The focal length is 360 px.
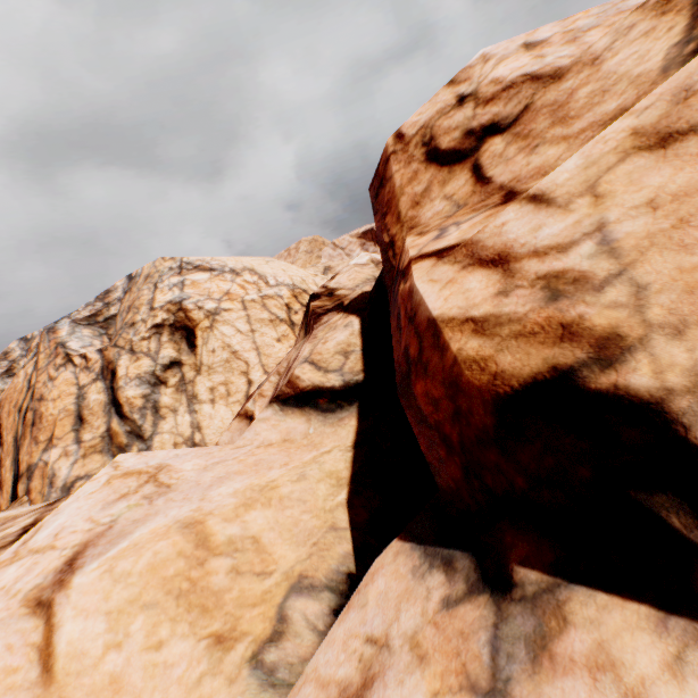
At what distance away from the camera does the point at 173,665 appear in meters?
3.33

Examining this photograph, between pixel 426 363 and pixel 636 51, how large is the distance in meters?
3.79

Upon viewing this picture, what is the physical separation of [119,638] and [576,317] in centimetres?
468

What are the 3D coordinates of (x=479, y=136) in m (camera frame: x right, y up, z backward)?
(1.73, 2.82, -4.78)

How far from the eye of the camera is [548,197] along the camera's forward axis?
2721mm

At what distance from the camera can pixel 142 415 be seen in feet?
49.5

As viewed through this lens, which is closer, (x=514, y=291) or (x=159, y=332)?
(x=514, y=291)

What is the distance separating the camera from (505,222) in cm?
289

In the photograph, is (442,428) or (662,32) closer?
(442,428)

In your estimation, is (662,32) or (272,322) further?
(272,322)

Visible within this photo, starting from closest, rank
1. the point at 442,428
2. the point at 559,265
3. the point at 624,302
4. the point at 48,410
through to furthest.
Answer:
the point at 624,302 < the point at 559,265 < the point at 442,428 < the point at 48,410

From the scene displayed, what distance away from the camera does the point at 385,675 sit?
87.4 inches

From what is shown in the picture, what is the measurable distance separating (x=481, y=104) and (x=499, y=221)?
3031mm

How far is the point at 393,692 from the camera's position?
2107 millimetres

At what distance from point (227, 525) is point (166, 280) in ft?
55.0

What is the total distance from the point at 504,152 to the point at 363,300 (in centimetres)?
412

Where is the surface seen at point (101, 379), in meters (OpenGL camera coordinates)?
(-10.77, -1.30, -15.93)

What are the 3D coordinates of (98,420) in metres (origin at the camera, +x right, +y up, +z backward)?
(-10.56, -2.98, -15.43)

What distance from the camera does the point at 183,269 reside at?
18.6 meters

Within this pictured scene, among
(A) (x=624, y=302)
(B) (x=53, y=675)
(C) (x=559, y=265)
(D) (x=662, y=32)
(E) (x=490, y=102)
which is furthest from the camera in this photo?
(E) (x=490, y=102)

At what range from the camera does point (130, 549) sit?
13.3 feet

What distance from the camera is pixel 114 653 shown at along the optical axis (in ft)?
11.0

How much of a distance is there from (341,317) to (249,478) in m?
3.56
